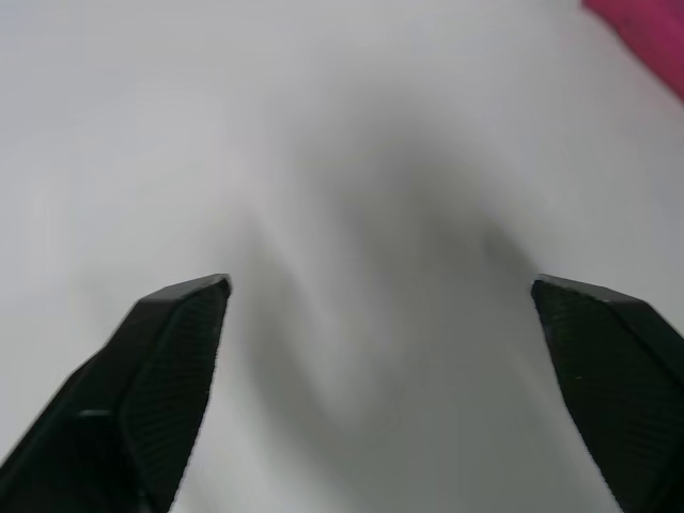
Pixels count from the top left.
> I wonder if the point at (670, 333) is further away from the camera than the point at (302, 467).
no
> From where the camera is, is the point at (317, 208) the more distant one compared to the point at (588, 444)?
yes
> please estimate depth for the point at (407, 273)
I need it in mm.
138
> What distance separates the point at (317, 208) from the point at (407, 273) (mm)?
38
